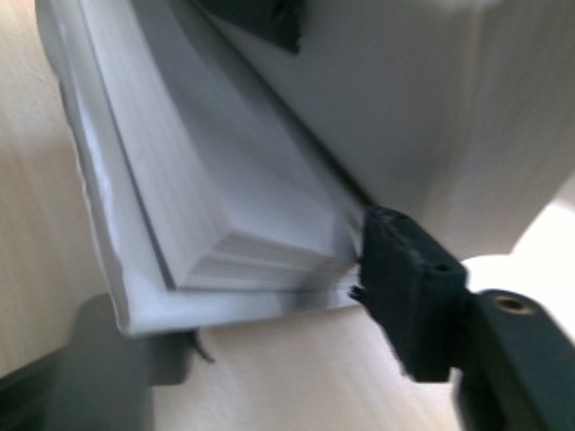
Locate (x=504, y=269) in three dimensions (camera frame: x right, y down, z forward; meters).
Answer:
(0.150, 0.037, 0.289)

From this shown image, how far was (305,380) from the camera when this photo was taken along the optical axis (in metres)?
0.160

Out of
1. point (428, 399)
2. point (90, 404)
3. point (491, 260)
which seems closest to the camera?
point (90, 404)

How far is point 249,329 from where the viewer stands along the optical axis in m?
0.157

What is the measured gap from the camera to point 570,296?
322mm

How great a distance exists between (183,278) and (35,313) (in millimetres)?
80

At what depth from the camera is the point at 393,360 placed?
0.191 metres

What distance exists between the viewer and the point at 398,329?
8.2 centimetres

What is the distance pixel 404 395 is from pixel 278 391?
67 mm

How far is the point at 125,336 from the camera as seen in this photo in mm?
60

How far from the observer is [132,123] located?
0.253ft

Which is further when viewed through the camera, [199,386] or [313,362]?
[313,362]

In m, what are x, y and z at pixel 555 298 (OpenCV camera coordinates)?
(0.196, 0.061, 0.309)

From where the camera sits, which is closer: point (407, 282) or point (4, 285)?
point (407, 282)

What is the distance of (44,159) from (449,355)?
14.7cm

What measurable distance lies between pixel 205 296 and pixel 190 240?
0.52 inches

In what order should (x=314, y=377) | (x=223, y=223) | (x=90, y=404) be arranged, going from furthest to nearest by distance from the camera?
(x=314, y=377)
(x=223, y=223)
(x=90, y=404)

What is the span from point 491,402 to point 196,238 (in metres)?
0.055

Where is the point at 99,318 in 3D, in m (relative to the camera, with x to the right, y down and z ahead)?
(-0.031, 0.017, 0.063)

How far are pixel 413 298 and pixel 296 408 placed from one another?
9.9cm

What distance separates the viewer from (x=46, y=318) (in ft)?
0.389

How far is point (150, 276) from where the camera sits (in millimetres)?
67

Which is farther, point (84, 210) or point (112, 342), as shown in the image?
point (84, 210)
